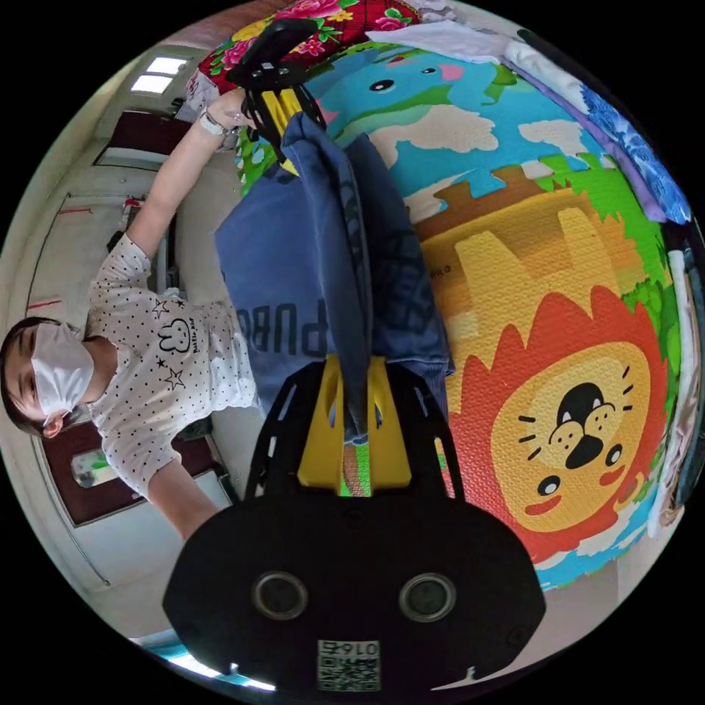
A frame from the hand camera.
<question>At what distance from the camera does the surface at (x=407, y=177) appear?</question>
<answer>About 212 millimetres.</answer>
<question>Report the point-to-point distance between the surface at (x=407, y=177) and the surface at (x=485, y=249).</question>
<answer>About 148 millimetres.</answer>
<question>Depth-wise, which is further back, the surface at (x=327, y=474) or the surface at (x=485, y=249)?</question>
<answer>The surface at (x=485, y=249).</answer>
<question>Where along the depth axis is the surface at (x=491, y=378), counting from the camera?</question>
<answer>About 204 millimetres.</answer>
<question>Is distance camera to the surface at (x=471, y=435) smaller than 160 millimetres?</question>
<answer>Nope.</answer>
<question>Which is closer to the camera if you compare the surface at (x=512, y=329) and the surface at (x=219, y=339)?</question>
<answer>The surface at (x=512, y=329).</answer>
<question>Taking depth into account, what's the distance between the surface at (x=219, y=339) and the surface at (x=327, y=474)?</question>
<answer>About 647 millimetres.</answer>
